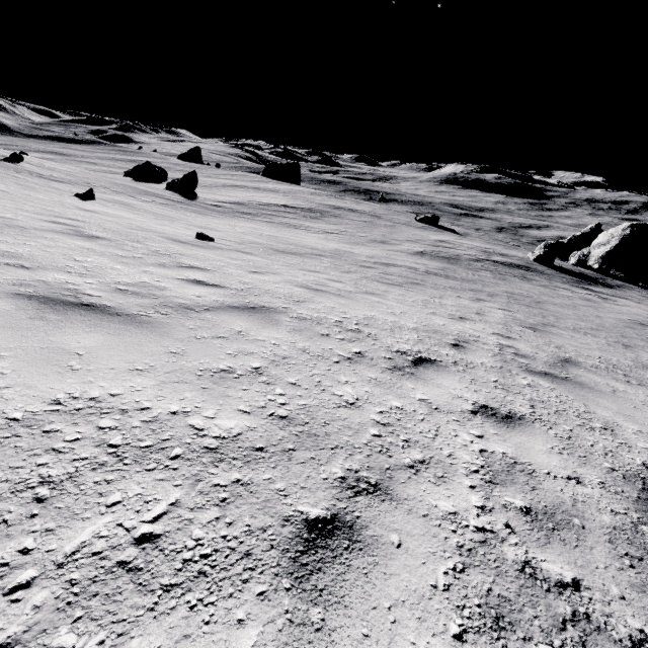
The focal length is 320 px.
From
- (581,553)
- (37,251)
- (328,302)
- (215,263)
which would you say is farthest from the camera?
(215,263)

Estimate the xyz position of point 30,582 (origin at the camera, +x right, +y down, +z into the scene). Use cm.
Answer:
(-86, 76, 96)

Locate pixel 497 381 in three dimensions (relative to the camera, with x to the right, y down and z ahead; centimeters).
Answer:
(213, 70, 397)

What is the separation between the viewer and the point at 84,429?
1.56m

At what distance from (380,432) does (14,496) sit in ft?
6.19

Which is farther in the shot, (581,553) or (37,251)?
(37,251)

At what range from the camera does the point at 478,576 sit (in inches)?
55.4

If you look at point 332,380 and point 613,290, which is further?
point 613,290

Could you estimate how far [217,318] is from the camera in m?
3.54

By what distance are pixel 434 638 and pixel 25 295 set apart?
3.63m

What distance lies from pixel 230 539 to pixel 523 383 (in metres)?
4.15

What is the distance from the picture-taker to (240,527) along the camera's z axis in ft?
4.30

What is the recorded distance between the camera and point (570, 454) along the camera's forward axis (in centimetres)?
274

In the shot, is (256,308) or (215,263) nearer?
(256,308)

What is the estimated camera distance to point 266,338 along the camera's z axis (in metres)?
3.37

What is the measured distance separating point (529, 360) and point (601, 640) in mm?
4654

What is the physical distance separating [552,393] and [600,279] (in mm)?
32076

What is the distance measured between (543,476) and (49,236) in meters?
7.06

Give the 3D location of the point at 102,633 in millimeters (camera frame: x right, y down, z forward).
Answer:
(-612, 856, 896)

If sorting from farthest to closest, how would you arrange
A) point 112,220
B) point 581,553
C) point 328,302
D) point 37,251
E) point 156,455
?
point 112,220
point 328,302
point 37,251
point 581,553
point 156,455

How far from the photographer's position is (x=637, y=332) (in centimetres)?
1148

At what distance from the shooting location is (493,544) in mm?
1608

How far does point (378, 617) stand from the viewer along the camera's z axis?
114cm
